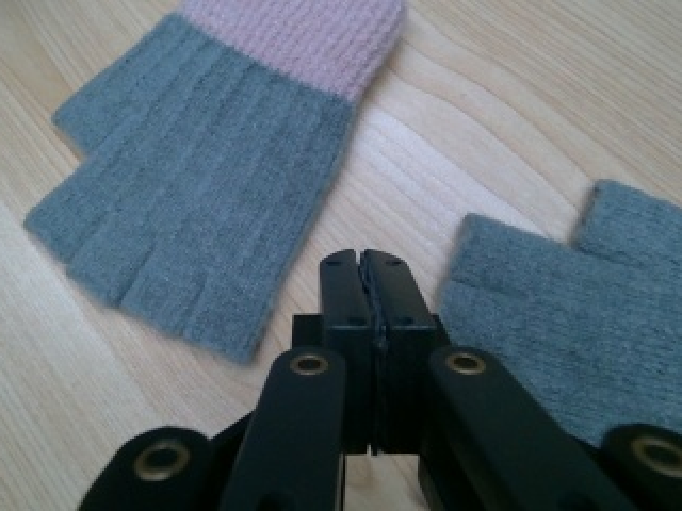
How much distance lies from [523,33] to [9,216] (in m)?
0.210

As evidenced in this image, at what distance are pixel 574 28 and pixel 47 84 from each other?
21.3cm

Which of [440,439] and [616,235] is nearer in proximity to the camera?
[440,439]

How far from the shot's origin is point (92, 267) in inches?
6.21

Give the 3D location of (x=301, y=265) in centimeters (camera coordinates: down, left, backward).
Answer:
(0.3, 1.4, -15.9)

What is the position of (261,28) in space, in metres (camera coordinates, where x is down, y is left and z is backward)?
(-0.094, 0.033, -0.189)

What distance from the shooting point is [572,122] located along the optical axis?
176 millimetres

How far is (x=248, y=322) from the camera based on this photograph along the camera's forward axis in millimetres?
151

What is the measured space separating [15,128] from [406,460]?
188 mm

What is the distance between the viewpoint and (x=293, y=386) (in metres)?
0.064

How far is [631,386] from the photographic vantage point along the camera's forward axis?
0.140m

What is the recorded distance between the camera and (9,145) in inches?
6.80

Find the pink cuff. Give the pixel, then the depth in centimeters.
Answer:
[301,35], 18.6 centimeters

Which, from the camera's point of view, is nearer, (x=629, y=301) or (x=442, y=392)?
(x=442, y=392)

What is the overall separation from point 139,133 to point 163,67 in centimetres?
3.1

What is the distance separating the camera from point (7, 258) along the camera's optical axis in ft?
0.523

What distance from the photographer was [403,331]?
75 millimetres

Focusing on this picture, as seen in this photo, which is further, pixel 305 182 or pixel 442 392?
pixel 305 182
